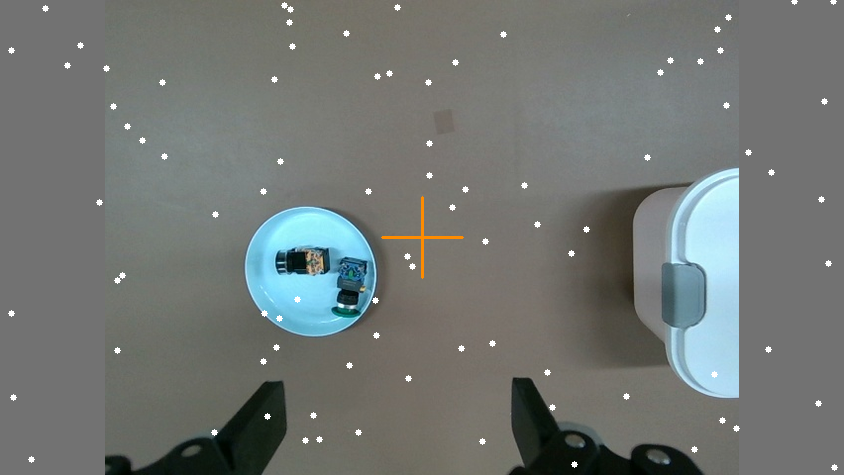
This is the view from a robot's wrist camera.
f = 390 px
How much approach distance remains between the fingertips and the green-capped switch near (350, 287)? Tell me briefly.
Roughly 0.357 metres ahead of the tips.
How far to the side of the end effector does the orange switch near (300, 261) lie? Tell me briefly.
Should be 0.157 metres left.
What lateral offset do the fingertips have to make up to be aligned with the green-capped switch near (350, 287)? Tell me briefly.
0.092 metres left or so.
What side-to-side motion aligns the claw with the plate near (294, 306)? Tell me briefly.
0.179 metres left, roughly.
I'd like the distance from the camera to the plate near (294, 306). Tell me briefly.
Close to 0.553 metres.
